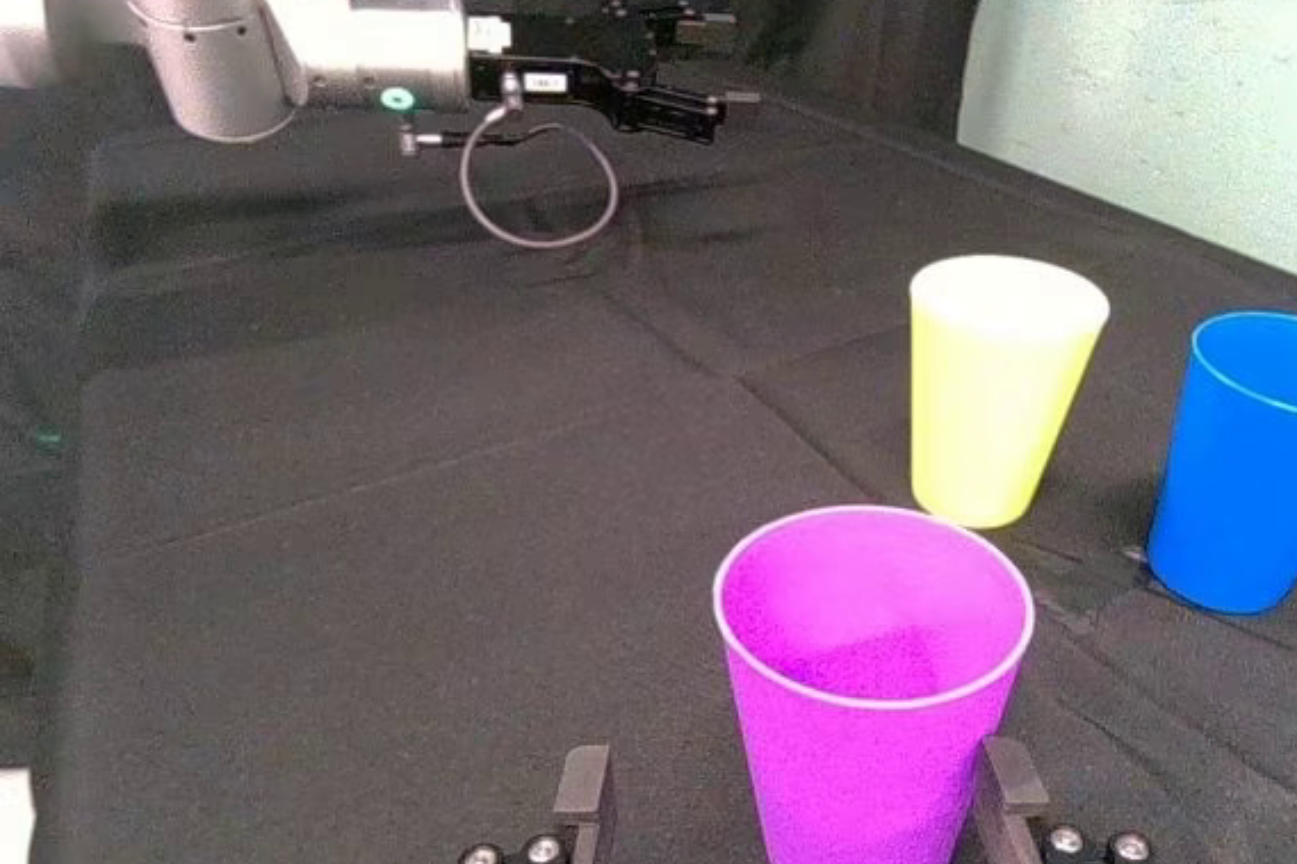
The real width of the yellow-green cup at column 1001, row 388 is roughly 0.054 meters.
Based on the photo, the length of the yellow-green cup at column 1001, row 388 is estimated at 0.096 meters.
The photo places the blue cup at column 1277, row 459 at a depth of 0.250 meters.
